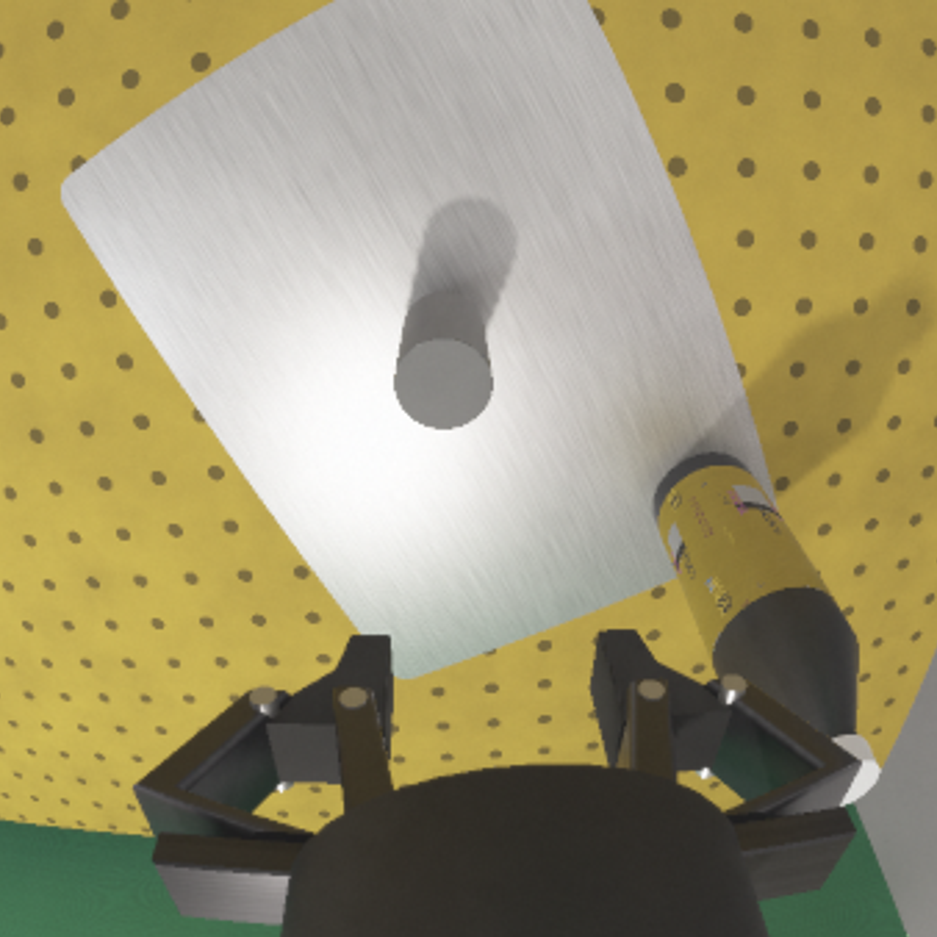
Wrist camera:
Gripper-to-cylinder near (442, 361) alignment offset, please.
left 0.3 in; up 0.1 in
Work out how far the gripper fingertips are from the point at (267, 536).
A) 12.0 in
B) 27.3 in
C) 18.1 in
D) 7.9 in
A)
need to line the fingers up with the bottle near (760, 600), which way, left or right?
A) right
B) left
A)
